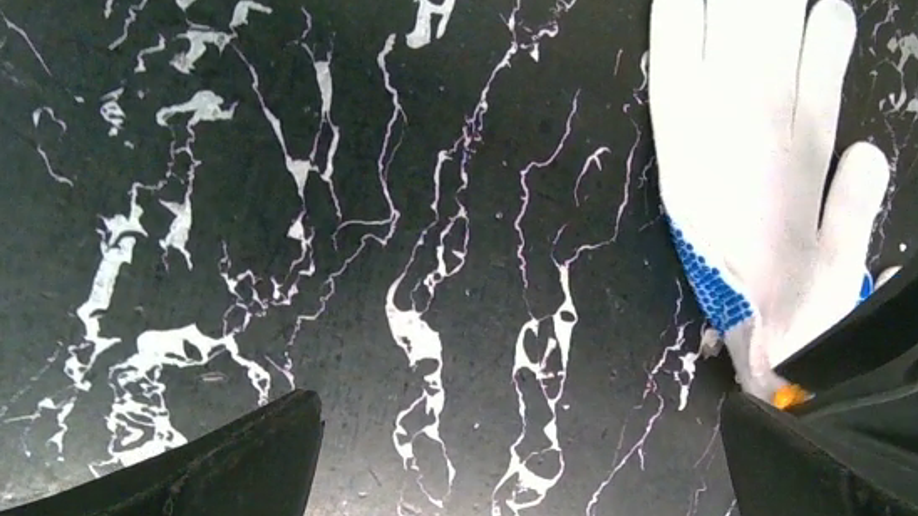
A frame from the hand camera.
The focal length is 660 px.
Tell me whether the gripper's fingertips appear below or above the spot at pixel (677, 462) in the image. above
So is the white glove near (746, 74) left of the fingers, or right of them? right
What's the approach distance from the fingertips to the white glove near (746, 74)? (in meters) 0.192
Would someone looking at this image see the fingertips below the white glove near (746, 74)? yes
